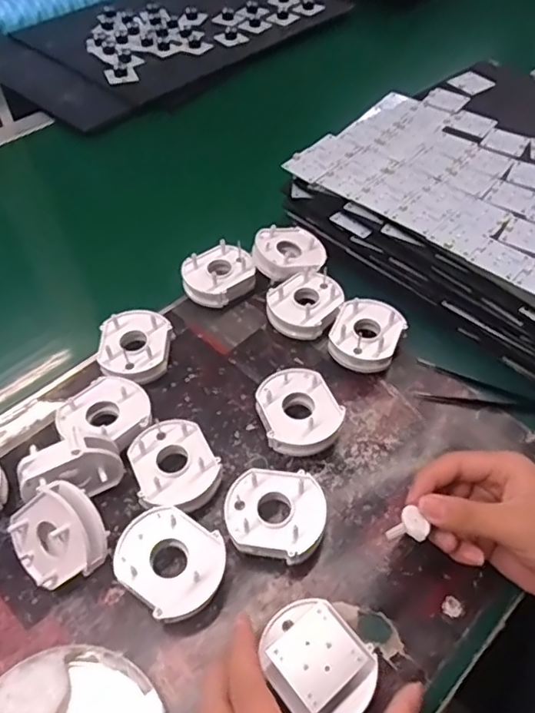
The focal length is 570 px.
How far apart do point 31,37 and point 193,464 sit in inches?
35.13

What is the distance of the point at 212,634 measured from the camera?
0.377m

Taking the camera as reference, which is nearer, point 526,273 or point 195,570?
point 195,570

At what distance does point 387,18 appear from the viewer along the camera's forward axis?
3.582 ft

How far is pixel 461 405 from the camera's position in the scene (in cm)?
48.4

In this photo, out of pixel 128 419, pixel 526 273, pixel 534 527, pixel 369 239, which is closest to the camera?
pixel 534 527

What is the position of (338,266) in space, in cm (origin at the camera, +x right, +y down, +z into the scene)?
(7.6, -9.6, 60.9)

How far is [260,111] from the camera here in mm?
953

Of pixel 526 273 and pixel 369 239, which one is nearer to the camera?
pixel 526 273

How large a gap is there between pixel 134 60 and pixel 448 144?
529mm

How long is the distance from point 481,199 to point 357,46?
65.8 centimetres

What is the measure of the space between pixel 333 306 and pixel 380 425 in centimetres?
11.9

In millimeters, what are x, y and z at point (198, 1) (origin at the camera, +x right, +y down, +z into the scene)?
(-123, -637, 1017)

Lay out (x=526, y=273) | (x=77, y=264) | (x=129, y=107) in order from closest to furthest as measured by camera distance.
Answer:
1. (x=526, y=273)
2. (x=129, y=107)
3. (x=77, y=264)

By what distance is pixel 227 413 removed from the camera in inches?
19.11

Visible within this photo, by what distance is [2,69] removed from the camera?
0.900 meters

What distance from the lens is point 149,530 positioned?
388 mm

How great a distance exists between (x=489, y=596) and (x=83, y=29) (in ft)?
3.338

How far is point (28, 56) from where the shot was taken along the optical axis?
0.920m

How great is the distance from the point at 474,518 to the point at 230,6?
0.980m

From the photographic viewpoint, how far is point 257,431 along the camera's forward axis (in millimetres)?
474

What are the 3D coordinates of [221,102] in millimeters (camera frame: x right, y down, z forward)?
(-72, -400, 895)

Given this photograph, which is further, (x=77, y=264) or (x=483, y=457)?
(x=77, y=264)
